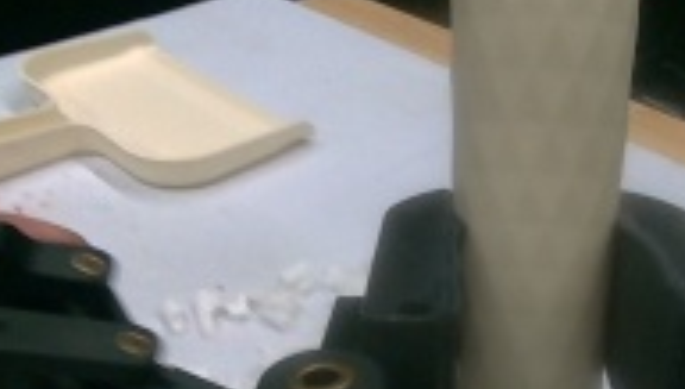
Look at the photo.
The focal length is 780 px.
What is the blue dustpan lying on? The dustpan is cream, not blue; it's on a white surface.
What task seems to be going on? The robot seems to be sweeping small white scraps toward a dustpan.
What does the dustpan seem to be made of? It seems to be made of plastic.
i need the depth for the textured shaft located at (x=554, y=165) 84 millimeters
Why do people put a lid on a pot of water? A lid keeps the heat in, so the water boils sooner.
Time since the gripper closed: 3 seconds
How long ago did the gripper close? 3 seconds ago.
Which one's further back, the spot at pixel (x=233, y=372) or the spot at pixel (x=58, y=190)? the spot at pixel (x=58, y=190)
